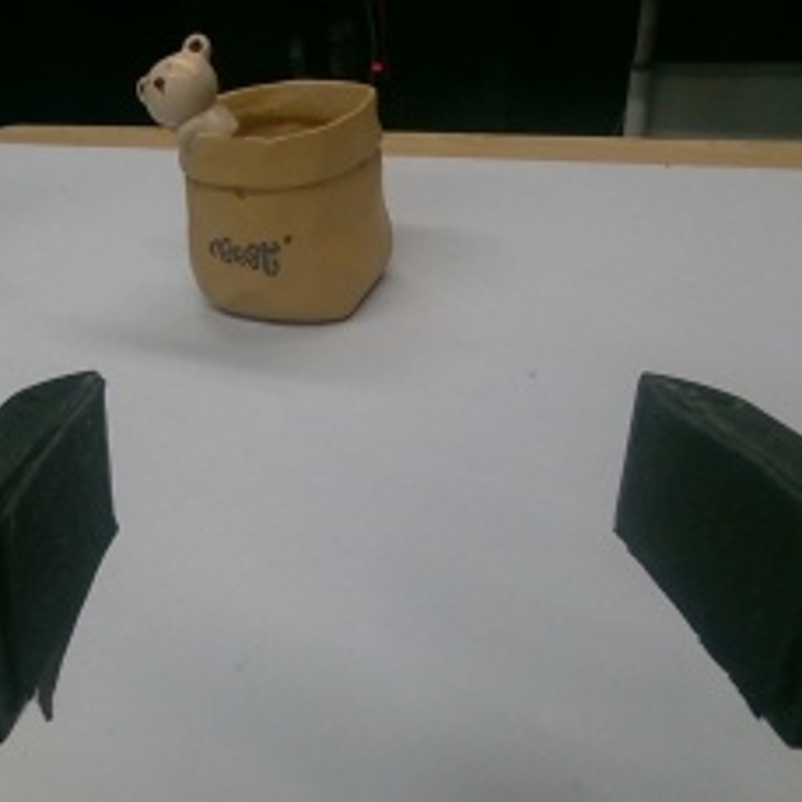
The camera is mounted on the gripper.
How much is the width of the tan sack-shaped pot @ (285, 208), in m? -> Approximately 0.077 m
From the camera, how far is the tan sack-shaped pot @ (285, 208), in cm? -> Approximately 27.4 cm
